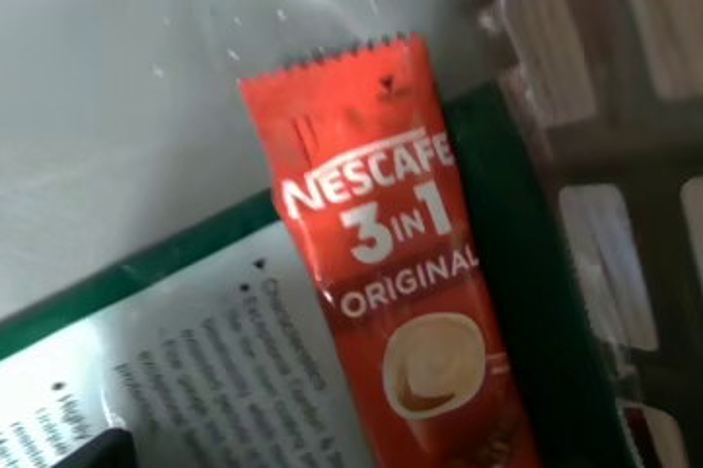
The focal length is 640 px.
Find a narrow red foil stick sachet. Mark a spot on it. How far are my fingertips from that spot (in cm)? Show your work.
Where the fingertips would meet: pixel (333, 466), depth ≈ 9.5 cm
Narrow red foil stick sachet: pixel (345, 108), depth ≈ 9.7 cm
Forward = object depth - fingertip depth = 9.7 - 9.5 = 0.2 cm
Right of the fingertips ≈ 0.2 cm
Down from the fingertips ≈ -5.4 cm
Distance = √(forward² + right² + down²) = √(0.2² + 0.2² + (-5.4)²) = 5.4 cm
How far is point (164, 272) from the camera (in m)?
0.097
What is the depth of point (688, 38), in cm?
7.1
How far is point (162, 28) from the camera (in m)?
0.096
